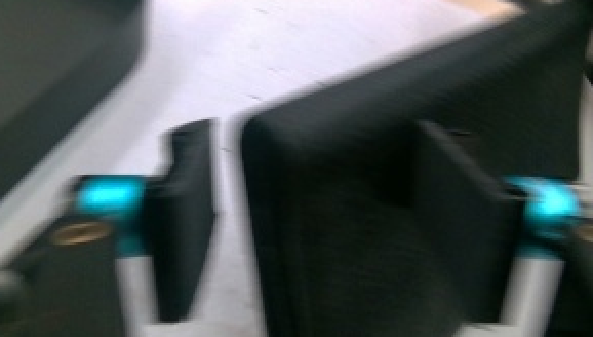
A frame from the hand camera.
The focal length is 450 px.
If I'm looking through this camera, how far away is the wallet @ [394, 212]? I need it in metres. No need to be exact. That's 0.10 metres.
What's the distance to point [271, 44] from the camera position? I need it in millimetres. It's about 259 millimetres away.
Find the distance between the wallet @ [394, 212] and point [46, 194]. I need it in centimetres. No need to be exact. Looks like 12 centimetres.
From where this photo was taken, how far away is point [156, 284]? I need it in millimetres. 75 millimetres from the camera.
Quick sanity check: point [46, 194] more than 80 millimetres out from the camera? yes
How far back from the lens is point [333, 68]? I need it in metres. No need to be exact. It's roughly 0.26 metres from the lens.
